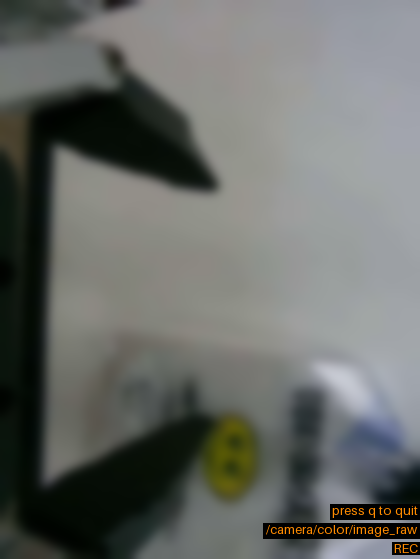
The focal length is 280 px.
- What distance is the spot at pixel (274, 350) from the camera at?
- Roughly 46.0 centimetres.
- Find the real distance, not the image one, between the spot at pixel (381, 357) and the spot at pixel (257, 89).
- Roughly 44.7 centimetres.
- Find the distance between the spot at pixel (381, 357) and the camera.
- Roughly 41.8 centimetres.
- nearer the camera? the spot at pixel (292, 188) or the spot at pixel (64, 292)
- The spot at pixel (292, 188).
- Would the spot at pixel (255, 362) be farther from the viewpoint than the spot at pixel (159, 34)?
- No.
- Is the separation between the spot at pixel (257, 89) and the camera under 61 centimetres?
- Yes.
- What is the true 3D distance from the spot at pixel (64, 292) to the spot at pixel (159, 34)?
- Roughly 49.8 centimetres.
